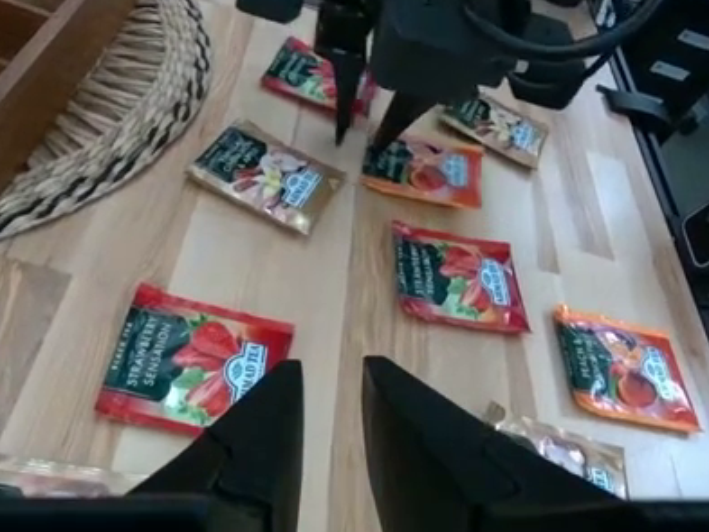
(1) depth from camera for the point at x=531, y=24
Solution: 0.275 metres
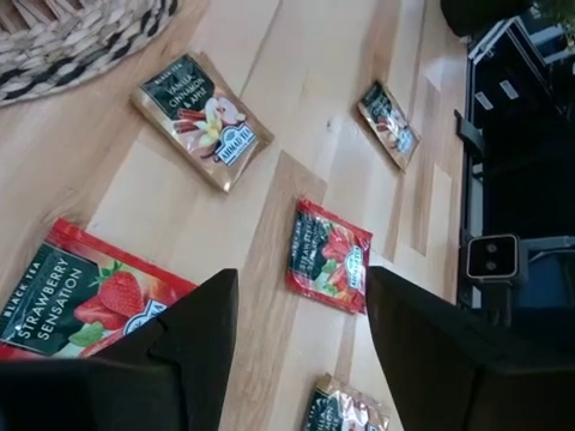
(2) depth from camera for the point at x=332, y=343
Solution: 0.262 metres
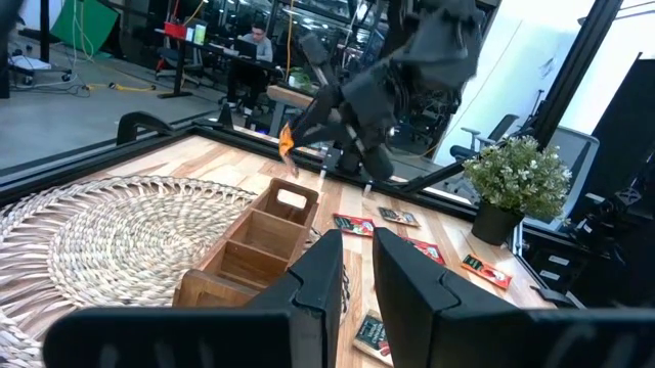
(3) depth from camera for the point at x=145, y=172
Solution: 0.514 metres
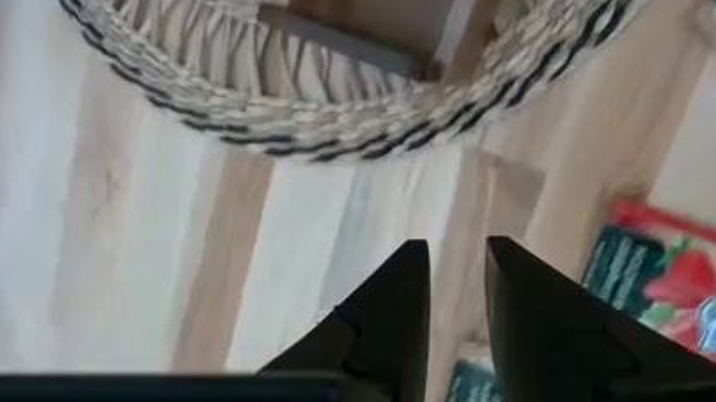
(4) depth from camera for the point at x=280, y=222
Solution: 0.309 metres
